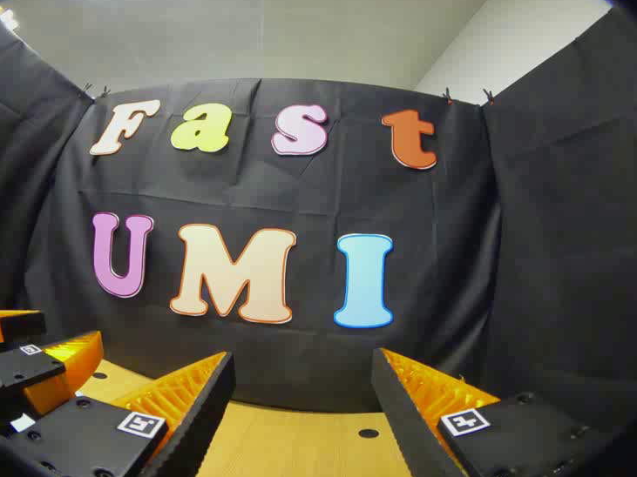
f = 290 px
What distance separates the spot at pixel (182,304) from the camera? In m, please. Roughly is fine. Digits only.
0.73
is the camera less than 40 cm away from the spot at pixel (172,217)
no
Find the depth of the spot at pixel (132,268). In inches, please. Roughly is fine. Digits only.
29
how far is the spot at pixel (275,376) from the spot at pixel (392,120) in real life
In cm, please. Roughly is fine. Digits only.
106
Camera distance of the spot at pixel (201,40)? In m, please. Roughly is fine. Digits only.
1.73
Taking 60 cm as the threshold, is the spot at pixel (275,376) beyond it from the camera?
yes
